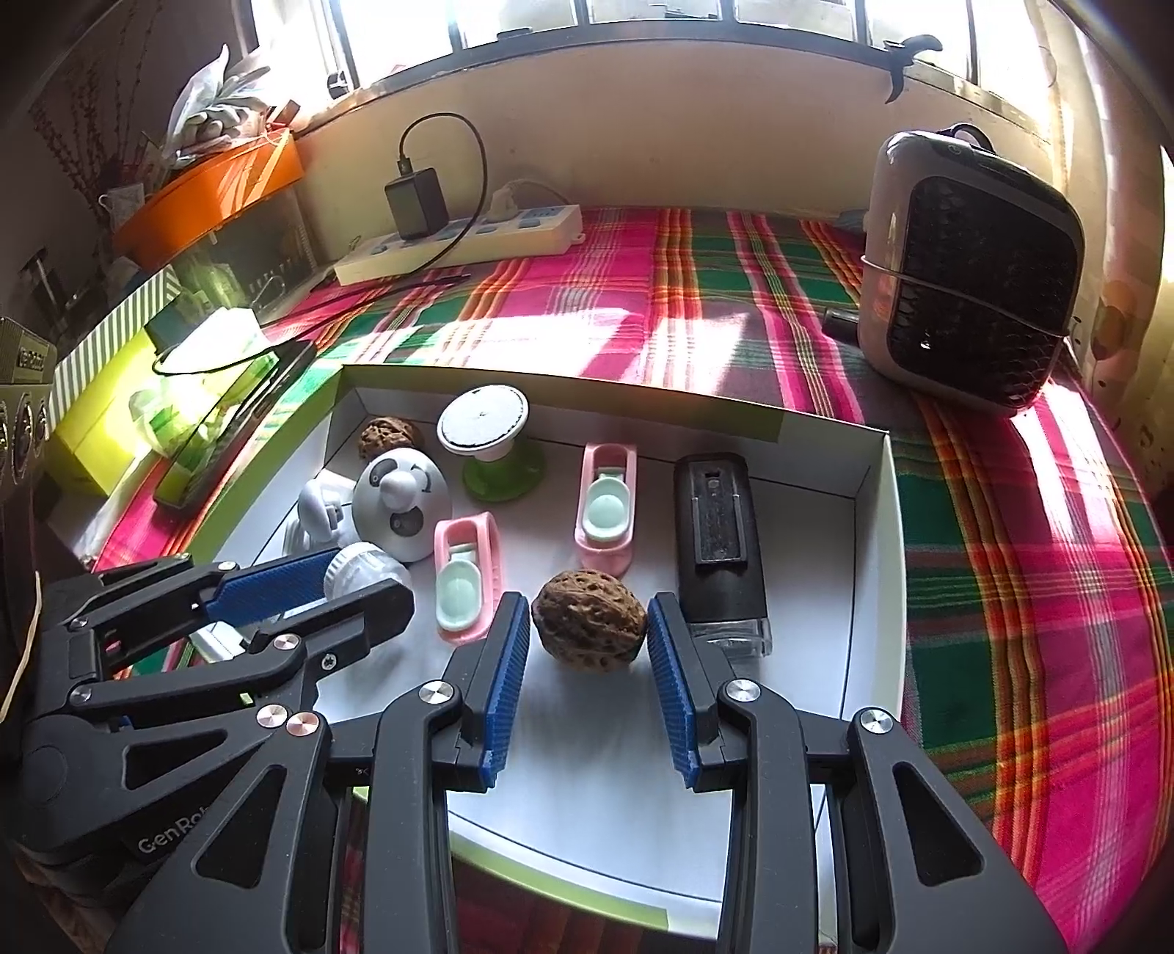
**For a two-finger grasp, how wide is the walnut near [588, 617]?
(A) 30 mm
(B) 60 mm**
A

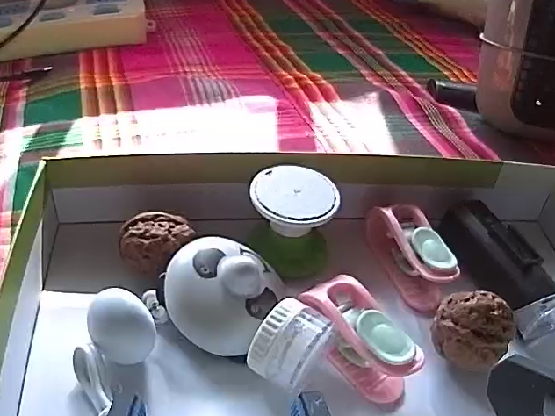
**For a two-finger grasp, how wide is the white lid near [287, 195]?
(A) 34 mm
(B) 9 mm
(C) 66 mm
(D) 17 mm**
A

